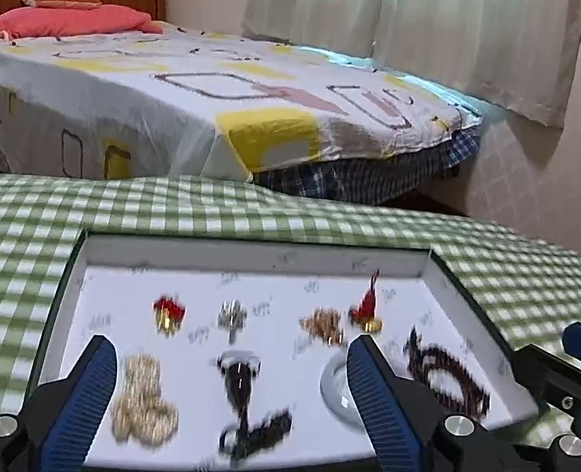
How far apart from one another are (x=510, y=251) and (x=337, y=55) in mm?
1601

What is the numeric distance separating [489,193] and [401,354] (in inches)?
64.09

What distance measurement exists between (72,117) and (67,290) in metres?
0.617

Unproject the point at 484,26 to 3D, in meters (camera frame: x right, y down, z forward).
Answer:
(0.809, -0.827, 1.397)

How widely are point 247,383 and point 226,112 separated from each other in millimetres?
443

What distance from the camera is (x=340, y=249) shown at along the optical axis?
15.10 inches

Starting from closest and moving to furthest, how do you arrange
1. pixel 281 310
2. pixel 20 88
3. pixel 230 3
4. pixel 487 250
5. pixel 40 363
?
1. pixel 40 363
2. pixel 281 310
3. pixel 487 250
4. pixel 20 88
5. pixel 230 3

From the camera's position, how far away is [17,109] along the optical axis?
0.913m

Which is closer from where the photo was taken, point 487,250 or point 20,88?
point 487,250

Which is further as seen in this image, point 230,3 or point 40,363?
point 230,3

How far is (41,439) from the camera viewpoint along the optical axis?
0.214ft

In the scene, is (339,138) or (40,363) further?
(339,138)

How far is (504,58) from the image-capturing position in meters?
1.429

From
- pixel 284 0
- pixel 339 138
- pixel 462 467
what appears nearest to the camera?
pixel 462 467

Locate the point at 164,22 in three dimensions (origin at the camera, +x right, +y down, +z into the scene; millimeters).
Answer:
(-835, -1500, 2545)

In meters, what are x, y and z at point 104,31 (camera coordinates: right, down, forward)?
(-0.894, -1.032, 1.747)

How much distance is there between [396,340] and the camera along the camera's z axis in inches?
12.95

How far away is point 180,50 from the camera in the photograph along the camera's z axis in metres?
1.305

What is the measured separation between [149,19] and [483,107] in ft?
5.785

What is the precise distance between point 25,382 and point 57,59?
0.970 metres

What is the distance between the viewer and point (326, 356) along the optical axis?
30.0 cm

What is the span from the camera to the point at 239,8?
2205 millimetres

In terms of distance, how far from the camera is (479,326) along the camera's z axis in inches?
12.97
